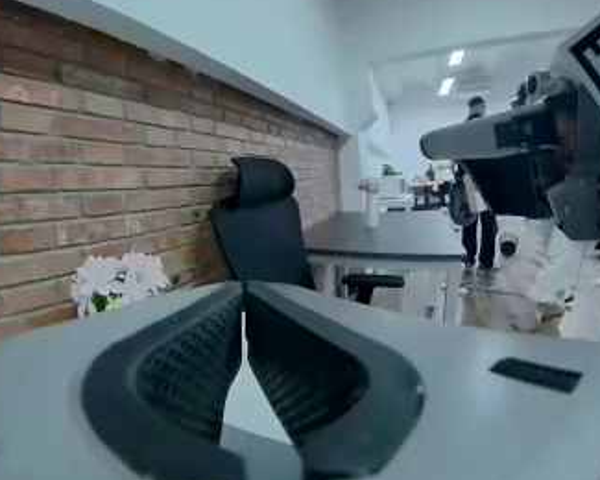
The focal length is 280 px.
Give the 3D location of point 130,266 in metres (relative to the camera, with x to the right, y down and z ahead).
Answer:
(-0.297, 0.063, 0.456)

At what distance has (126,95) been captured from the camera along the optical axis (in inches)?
21.18

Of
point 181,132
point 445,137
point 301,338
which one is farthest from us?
point 181,132

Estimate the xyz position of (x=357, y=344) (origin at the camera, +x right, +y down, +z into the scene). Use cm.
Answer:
(1.6, 2.9, 8.2)

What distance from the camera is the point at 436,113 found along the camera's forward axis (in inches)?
200.07

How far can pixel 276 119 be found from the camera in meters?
1.31

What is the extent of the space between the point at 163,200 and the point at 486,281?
9.403 ft

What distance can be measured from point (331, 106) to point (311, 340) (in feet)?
6.46

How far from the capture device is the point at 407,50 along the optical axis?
2.12 metres

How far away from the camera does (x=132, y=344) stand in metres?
0.07

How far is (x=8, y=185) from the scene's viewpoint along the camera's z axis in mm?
339

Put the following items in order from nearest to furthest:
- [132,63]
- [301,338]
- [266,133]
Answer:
[301,338] < [132,63] < [266,133]

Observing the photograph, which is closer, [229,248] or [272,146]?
[229,248]

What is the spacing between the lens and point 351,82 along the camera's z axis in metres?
2.37

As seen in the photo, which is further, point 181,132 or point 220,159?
point 220,159

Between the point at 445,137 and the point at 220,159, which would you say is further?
the point at 220,159

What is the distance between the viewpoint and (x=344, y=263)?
126.5cm

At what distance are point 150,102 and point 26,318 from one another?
60.3 centimetres

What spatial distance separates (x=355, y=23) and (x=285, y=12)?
62.75 inches

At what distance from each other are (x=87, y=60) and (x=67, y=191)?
0.31 metres

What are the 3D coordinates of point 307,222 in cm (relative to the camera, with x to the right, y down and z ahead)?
(4.7, -10.6, 177.0)

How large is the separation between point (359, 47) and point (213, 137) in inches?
86.12

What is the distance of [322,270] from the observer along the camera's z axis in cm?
204.7
